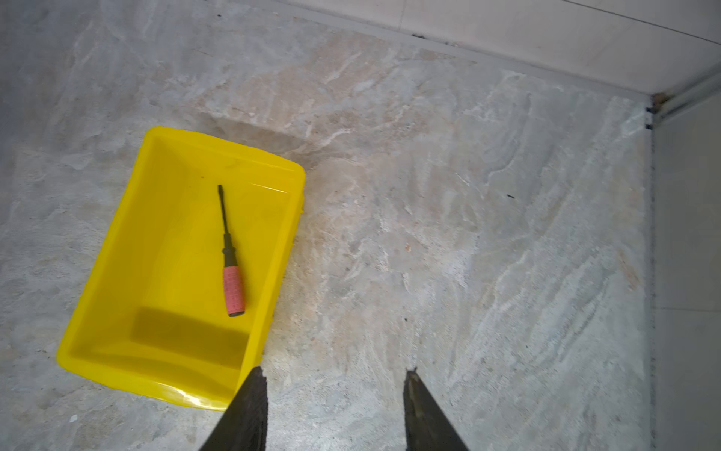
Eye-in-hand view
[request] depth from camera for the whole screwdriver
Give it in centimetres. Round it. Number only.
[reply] 32
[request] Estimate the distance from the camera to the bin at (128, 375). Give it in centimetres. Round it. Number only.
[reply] 24
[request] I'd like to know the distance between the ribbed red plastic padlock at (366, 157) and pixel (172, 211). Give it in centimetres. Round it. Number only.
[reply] no ribbed red plastic padlock in this image
